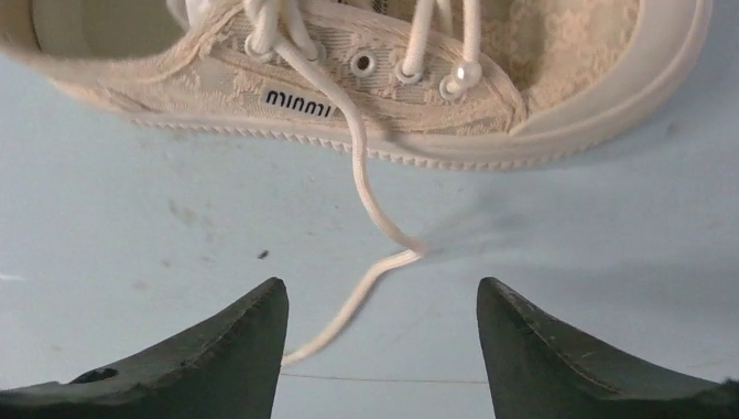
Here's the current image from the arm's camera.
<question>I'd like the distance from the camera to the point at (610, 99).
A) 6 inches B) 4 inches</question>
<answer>A</answer>
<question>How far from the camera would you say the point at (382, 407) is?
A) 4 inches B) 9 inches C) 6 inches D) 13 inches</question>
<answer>B</answer>
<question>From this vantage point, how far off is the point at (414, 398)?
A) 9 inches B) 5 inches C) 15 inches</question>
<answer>A</answer>
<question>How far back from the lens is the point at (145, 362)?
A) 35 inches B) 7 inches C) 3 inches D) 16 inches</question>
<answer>C</answer>
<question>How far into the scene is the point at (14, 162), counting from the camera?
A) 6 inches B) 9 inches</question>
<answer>B</answer>
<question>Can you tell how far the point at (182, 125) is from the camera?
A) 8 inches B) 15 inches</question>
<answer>A</answer>
